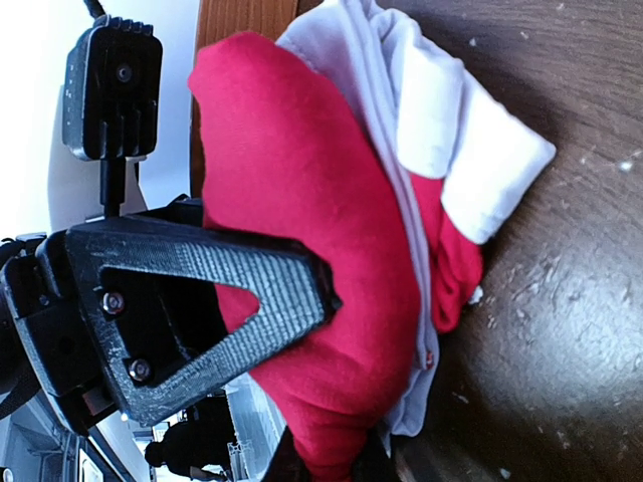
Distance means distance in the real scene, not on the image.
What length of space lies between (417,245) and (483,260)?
14 mm

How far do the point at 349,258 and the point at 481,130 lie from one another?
0.032 metres

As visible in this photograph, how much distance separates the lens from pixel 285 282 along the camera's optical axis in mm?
60

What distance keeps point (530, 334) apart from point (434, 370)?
0.029 m

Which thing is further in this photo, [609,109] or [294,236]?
[294,236]

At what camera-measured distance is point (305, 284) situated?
0.059 metres

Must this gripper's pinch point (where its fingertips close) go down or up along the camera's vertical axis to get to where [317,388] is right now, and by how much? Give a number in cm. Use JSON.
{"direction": "up", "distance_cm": 2.6}

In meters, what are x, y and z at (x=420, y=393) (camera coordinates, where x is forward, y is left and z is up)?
(0.074, -0.023, -0.037)

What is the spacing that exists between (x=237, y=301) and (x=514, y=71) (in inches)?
2.82

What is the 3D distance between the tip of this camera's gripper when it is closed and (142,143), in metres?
0.124

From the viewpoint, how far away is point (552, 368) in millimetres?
46

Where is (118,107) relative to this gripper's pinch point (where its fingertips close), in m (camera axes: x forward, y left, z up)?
(0.015, 0.081, 0.104)

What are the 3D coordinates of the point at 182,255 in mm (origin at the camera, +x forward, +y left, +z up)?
(70, 31, -4)

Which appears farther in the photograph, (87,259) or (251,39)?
(87,259)

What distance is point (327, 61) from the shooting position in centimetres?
6.7

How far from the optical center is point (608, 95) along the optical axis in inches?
1.33

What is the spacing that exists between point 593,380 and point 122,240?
0.101m

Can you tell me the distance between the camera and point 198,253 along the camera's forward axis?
68mm

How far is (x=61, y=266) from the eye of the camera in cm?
8.5

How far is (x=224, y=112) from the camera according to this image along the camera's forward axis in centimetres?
6.2

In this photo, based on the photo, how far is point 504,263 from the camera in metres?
0.056

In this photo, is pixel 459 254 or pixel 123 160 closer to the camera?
pixel 459 254

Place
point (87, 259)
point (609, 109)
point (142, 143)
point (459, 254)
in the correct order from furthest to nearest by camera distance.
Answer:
point (142, 143) > point (87, 259) > point (459, 254) > point (609, 109)

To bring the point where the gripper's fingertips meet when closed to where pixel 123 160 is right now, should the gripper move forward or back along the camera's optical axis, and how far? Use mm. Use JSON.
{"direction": "forward", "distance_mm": 29}

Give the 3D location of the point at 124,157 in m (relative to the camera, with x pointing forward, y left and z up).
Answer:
(0.116, 0.080, 0.032)

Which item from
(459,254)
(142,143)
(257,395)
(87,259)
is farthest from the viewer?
(257,395)

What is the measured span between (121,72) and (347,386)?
13.0 centimetres
